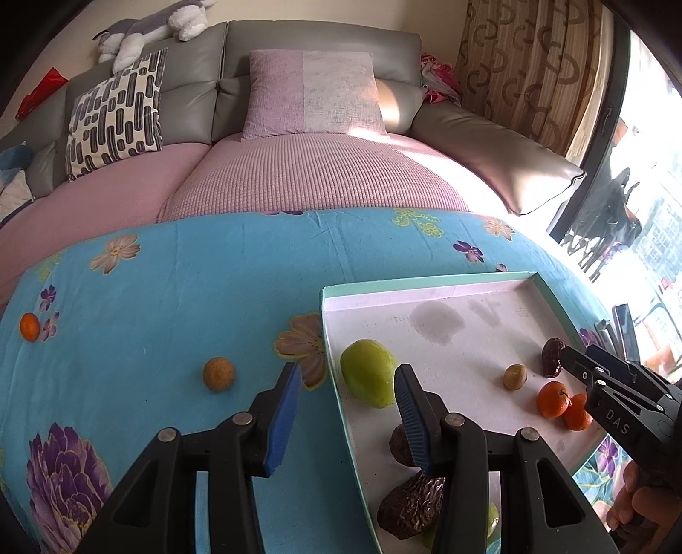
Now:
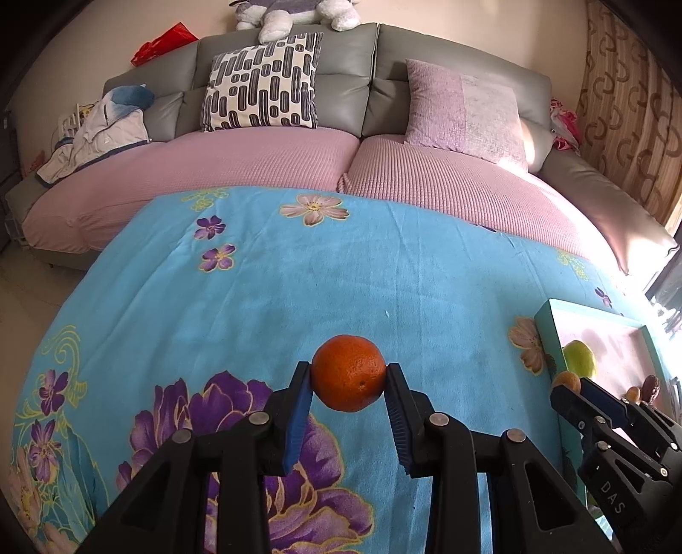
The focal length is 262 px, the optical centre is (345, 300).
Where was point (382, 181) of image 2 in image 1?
[195, 194]
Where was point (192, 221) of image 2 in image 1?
[38, 294]
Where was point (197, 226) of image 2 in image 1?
[41, 299]
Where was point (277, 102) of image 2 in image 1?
[123, 135]
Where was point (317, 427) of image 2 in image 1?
[97, 459]
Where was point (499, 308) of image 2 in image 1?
[268, 312]
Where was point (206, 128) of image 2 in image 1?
[70, 178]
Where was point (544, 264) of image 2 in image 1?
[364, 235]
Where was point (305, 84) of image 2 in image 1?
[148, 108]
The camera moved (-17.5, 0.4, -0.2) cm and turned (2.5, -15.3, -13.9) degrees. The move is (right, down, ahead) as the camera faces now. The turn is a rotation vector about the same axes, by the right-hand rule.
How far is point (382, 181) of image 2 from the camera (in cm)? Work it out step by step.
In image 1: (195, 194)
Lens distortion: too large to triangulate
Depth ≈ 43.7 cm
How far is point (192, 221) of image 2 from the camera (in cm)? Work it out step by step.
In image 1: (38, 294)
Lens distortion: too large to triangulate
Depth ≈ 28.9 cm
